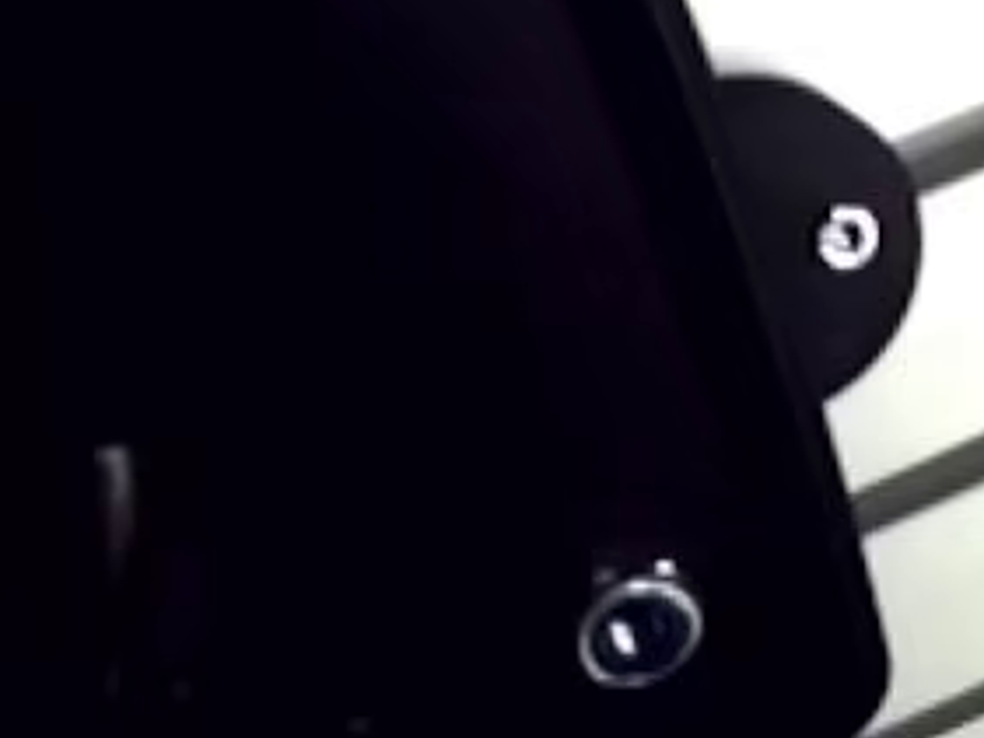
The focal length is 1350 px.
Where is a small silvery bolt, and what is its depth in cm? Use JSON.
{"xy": [639, 627], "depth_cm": 18.2}
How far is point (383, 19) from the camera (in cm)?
14.6
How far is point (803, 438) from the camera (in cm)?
16.5
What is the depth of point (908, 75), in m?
0.158
